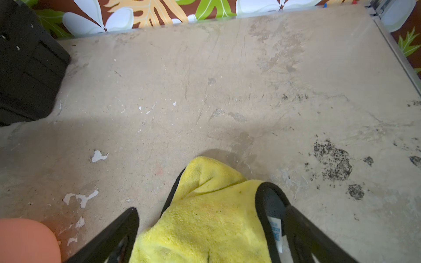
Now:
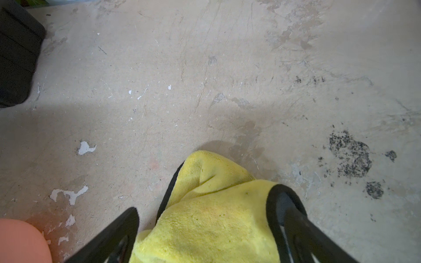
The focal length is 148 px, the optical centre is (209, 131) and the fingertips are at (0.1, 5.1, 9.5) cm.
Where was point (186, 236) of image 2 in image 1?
[187, 227]
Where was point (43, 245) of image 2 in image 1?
[55, 245]
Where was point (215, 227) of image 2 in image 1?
[212, 222]
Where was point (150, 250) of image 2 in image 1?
[155, 238]
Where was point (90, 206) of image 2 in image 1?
[99, 208]
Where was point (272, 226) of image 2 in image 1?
[261, 216]
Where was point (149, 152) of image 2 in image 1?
[154, 160]
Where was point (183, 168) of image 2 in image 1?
[185, 172]
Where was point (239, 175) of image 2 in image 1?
[234, 177]
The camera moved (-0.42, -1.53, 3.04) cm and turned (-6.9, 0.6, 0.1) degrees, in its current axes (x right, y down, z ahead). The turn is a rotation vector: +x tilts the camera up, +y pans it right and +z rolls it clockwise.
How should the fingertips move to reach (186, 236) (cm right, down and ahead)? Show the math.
Same point in image 1: (187, 227)
Lens distortion: small
Corrected for the turn = (187, 227) rotated by (6.9, -0.6, -0.1) degrees = (187, 204)
Disparity in y = 204 − 236 = -32 px
Pixels from centre = 204 − 131 = 73 px
Depth = (focal length × move down − pixels from centre × move ahead) / disparity = (148 × (-1.53) − 73 × 3.04) / (-32) = (-226.44 − 221.92) / (-32) = -448.36 / (-32) = 14.0 cm
Right of the camera ≈ -2.2 cm
Down from the camera ≈ 9.3 cm
From the fingertips = (right, down, depth) − fingertips = (-2.2, 9.3, 14.0) − (0.1, 5.1, 9.5) = (-2.3, 4.2, 4.5) cm
Between the fingers? no
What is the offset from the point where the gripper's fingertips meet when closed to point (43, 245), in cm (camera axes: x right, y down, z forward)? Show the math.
Same point in image 1: (55, 245)
Lens distortion: small
Corrected for the turn = (55, 245) rotated by (6.9, -0.6, -0.1) degrees = (64, 220)
Disparity in y = 220 − 245 = -25 px
Pixels from centre = 220 − 131 = 89 px
Depth = (focal length × move down − pixels from centre × move ahead) / disparity = (148 × (-1.53) − 89 × 3.04) / (-25) = (-226.44 − 270.56) / (-25) = -497 / (-25) = 19.9 cm
Right of the camera ≈ -22.4 cm
Down from the camera ≈ 14.4 cm
From the fingertips = (right, down, depth) − fingertips = (-22.4, 14.4, 19.9) − (0.1, 5.1, 9.5) = (-22.5, 9.3, 10.4) cm
Between the fingers? no
